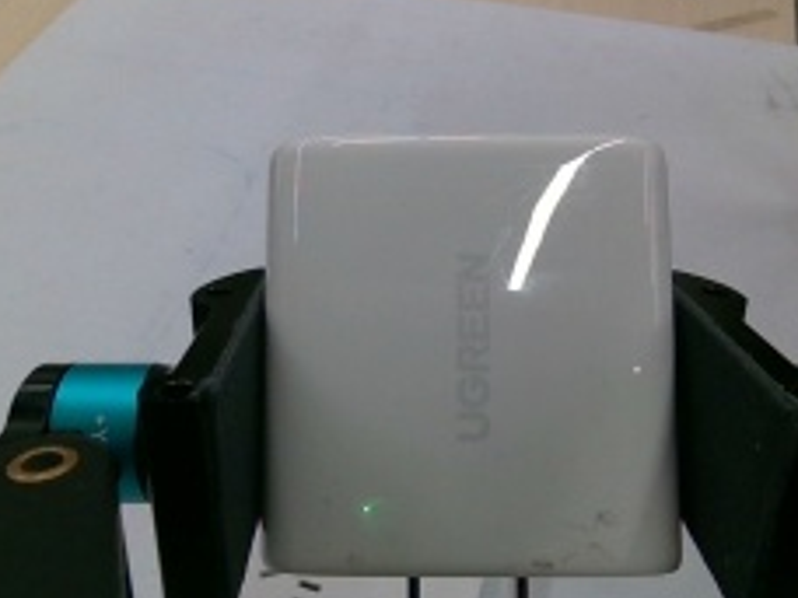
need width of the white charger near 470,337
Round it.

roughly 4 cm

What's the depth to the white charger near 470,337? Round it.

The camera is 8 cm from the white charger near 470,337.

